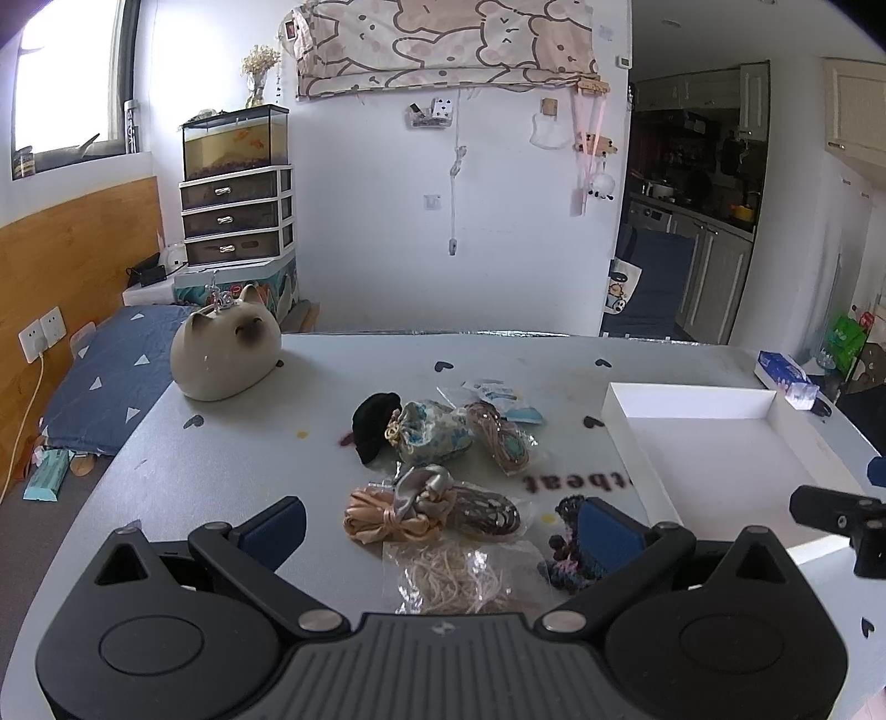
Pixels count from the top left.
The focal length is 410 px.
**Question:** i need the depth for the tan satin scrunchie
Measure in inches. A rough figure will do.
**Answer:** approximately 13 inches

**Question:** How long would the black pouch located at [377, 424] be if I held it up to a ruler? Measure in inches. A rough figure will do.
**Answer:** approximately 3 inches

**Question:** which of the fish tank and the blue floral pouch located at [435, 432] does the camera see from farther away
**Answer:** the fish tank

